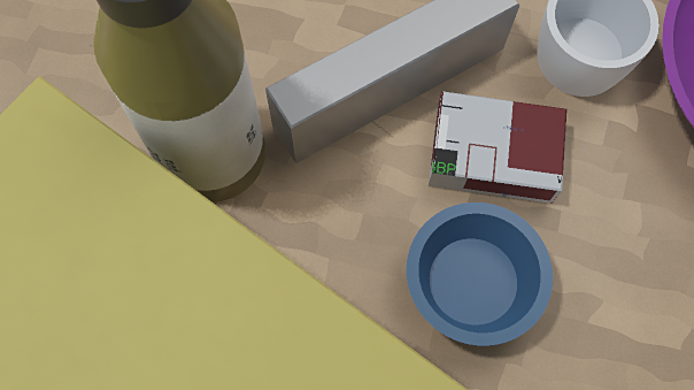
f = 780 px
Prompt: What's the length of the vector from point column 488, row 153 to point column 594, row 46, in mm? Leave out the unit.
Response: 83

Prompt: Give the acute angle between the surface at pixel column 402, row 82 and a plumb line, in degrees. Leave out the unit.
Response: 0

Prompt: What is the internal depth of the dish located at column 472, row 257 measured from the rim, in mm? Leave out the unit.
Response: 16

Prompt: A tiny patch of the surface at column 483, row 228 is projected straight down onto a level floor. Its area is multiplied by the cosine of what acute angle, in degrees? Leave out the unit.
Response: 69

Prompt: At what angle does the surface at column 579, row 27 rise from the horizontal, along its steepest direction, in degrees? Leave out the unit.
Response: 0

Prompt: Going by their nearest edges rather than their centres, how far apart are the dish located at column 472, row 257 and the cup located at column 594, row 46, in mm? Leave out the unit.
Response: 70

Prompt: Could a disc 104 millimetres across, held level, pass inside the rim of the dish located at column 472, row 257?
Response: no

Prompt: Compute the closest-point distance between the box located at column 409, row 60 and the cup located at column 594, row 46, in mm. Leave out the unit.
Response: 12

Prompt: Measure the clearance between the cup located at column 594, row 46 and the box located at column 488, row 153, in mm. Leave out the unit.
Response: 14

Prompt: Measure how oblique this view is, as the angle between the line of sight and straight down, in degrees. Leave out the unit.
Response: 20

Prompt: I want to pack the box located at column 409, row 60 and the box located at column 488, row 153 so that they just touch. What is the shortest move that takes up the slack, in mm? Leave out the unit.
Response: 9

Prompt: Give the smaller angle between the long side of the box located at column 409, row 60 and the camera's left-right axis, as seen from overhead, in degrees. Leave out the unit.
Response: 31

